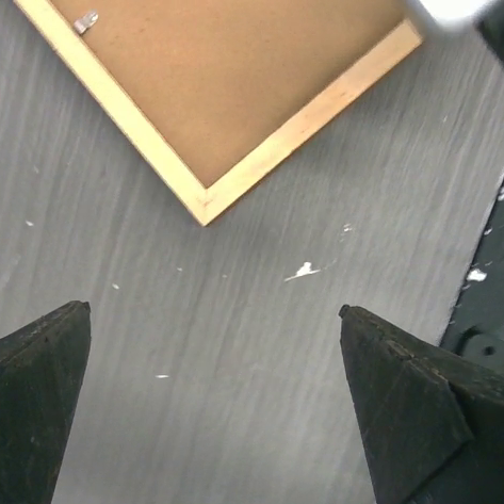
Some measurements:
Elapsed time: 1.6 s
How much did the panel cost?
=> Can't tell from the photo.
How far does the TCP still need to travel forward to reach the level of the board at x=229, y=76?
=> 0.191 m.
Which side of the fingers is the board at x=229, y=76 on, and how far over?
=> 0.007 m to the right.
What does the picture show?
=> A wood-edged brown panel lies on a scuffed grey surface, with two dark gripper fingers at the lower edges.
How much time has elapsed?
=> 1.6 s
